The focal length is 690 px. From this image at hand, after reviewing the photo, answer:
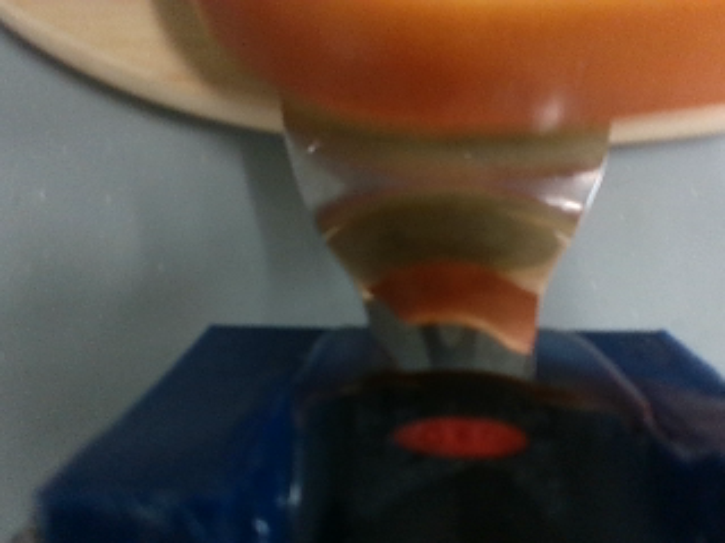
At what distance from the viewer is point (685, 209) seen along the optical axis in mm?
110

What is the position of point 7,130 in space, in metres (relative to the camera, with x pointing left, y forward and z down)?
(0.058, 0.111, -0.022)

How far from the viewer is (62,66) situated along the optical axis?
11.3 cm

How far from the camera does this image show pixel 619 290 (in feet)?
0.35

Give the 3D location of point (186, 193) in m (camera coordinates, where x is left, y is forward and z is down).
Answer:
(0.030, 0.110, -0.012)

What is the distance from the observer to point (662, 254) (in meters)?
0.11

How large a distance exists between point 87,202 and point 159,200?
0.037ft

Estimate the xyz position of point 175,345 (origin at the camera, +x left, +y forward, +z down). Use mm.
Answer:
(30, 105, 11)

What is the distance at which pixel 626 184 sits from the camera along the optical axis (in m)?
0.11

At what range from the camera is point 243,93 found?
100 mm

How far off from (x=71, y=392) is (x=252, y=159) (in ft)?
0.15

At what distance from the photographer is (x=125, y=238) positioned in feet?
0.35

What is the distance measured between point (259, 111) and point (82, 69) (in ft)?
0.09

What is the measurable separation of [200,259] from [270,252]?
0.036ft

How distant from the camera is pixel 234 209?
0.359ft

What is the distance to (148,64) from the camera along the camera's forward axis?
0.328 ft

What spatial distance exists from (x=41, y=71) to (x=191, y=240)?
38 mm

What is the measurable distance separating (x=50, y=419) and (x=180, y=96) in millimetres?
51
